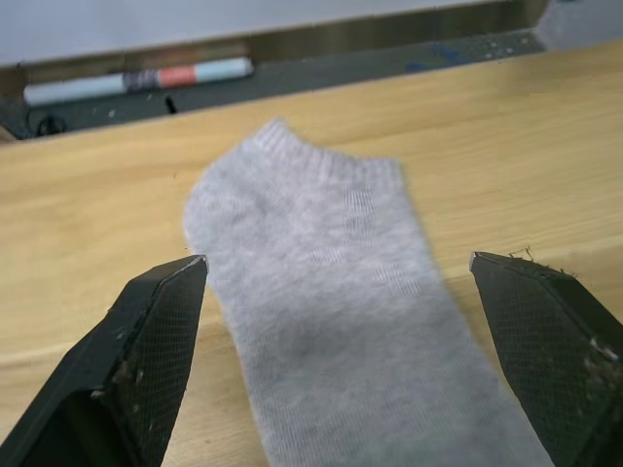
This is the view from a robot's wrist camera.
[request] What depth would a depth sensor at the camera report for the light grey sock at <331, 320>?
[reply] 14.2 cm.
[request] Straight-line distance, the light grey sock at <331, 320> to the surface at <362, 165>?
[reply] 7.0 cm.
[request] When you look at this picture and think about how far things are from the camera, which would you say is nearer, the surface at <137, 292> or the surface at <244, 449>?
[reply] The surface at <137, 292>.
[request] Determine the distance from the surface at <254, 295> to the surface at <39, 93>.
[reply] 116.5 cm.
[request] depth of the surface at <230, 263>
[reply] 15.5 cm.
[request] What distance is the surface at <493, 320> from the camera at?
[reply] 9.4 cm.
[request] Give the depth of the surface at <39, 93> relative to the camera.
[reply] 100.7 cm.
